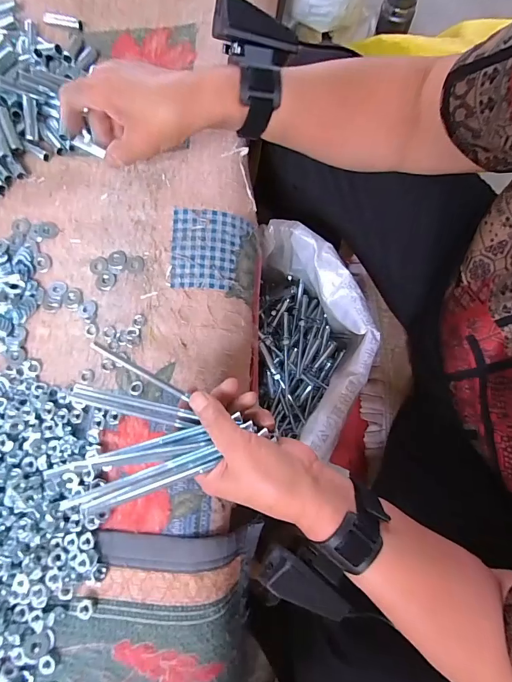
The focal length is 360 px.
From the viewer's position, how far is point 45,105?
0.42 metres

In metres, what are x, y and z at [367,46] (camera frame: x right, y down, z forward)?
(0.188, -0.492, 0.610)

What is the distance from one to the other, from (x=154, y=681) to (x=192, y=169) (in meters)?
0.47

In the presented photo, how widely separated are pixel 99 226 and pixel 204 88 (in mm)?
173

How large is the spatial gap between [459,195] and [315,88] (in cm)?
18.0

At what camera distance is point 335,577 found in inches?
10.40

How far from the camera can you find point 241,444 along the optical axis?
0.26 m

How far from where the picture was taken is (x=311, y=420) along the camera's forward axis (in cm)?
40.1

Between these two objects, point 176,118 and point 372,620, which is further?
point 176,118

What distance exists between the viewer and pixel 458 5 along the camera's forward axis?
124.0 centimetres

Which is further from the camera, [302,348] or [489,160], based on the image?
[302,348]

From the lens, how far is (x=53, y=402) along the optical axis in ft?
1.17

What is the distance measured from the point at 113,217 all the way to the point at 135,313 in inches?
4.26

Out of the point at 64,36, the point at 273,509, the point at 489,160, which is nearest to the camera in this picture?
the point at 273,509

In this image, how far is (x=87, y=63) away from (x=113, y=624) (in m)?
0.57

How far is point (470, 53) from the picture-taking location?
272mm

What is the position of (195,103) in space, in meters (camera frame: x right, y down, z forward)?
(-0.049, -0.198, 0.310)

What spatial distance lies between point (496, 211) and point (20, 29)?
0.55 metres

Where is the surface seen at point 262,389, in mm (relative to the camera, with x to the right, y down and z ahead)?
(10, 75, 554)

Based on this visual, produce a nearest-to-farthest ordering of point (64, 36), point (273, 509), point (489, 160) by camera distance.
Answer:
point (273, 509) < point (489, 160) < point (64, 36)

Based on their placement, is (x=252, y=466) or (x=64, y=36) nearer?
(x=252, y=466)

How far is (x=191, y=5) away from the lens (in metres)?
0.44

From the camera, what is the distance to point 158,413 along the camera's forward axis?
0.29 meters
